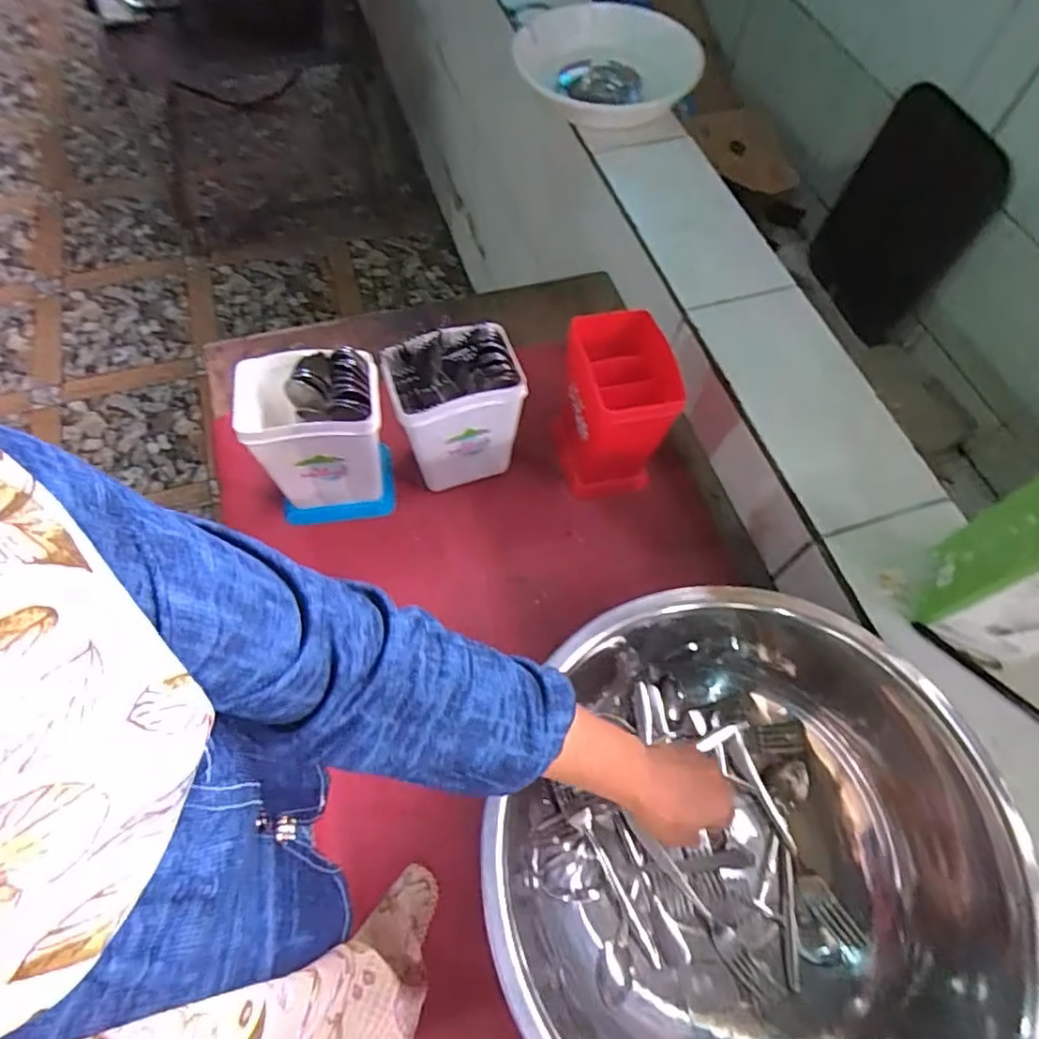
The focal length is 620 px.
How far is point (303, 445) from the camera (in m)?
0.575
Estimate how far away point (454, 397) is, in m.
0.603
